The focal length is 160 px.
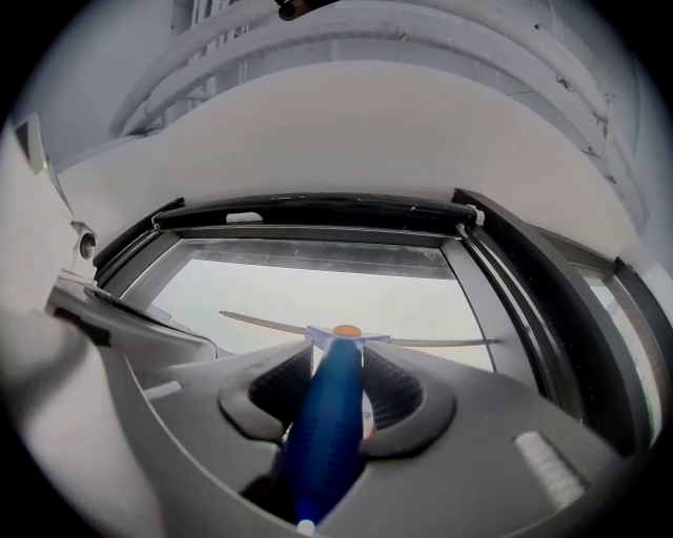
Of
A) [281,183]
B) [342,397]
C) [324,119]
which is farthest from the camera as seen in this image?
[281,183]

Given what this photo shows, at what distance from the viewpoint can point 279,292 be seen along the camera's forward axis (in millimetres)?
226

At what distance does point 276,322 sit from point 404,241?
270 millimetres

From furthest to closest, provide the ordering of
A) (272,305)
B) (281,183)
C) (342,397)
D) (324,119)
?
(281,183) > (324,119) > (272,305) > (342,397)

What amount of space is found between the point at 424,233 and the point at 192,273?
47.8 centimetres

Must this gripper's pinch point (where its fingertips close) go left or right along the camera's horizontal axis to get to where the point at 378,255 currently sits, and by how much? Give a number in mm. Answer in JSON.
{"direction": "right", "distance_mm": 83}

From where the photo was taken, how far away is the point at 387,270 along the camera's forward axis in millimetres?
268

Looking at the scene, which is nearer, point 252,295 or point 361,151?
point 252,295

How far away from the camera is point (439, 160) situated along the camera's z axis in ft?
0.88

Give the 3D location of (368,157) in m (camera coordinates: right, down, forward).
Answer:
(0.064, -0.232, 0.293)

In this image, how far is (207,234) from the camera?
1.178ft

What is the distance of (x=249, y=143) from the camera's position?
290mm

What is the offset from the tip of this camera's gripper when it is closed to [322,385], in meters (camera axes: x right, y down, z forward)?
(-0.002, 0.013, -0.030)

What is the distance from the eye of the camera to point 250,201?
252 mm

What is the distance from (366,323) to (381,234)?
0.17m

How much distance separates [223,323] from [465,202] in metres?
0.48

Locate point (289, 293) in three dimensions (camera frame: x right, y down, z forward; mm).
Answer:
(-70, 39, 222)

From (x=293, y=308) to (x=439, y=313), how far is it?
20.2 cm

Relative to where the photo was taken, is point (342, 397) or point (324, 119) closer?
point (342, 397)

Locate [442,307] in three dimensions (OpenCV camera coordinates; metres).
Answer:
(0.153, 0.060, 0.205)

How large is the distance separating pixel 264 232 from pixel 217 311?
7.69 inches

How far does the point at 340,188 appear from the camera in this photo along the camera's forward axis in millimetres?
347

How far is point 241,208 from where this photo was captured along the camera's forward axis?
250 mm

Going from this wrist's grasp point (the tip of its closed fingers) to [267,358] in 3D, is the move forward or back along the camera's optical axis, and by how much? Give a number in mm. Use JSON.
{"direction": "back", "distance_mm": 36}

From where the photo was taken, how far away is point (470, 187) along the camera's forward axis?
28.6 centimetres

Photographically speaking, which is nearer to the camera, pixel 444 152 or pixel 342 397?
pixel 342 397

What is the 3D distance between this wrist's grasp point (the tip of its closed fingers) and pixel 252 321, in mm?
128
